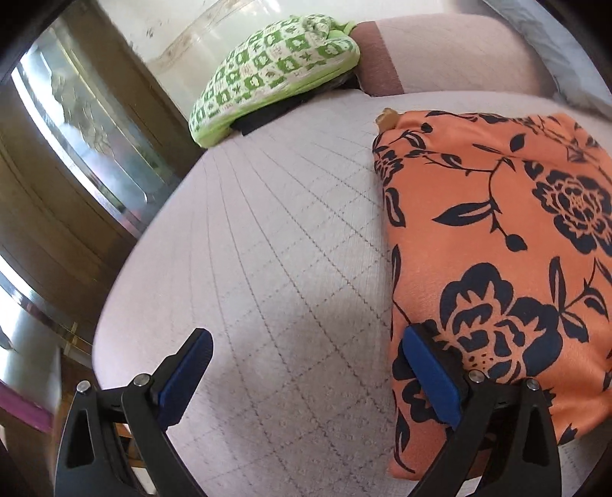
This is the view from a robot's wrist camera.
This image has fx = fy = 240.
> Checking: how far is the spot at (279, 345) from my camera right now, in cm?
approximately 15.7cm
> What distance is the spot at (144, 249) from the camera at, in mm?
approximately 412mm
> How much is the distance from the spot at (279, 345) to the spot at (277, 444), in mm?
approximately 69mm
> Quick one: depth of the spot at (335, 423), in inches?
approximately 4.3in
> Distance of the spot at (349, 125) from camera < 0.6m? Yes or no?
yes
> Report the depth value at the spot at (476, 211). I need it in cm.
approximately 10.1cm
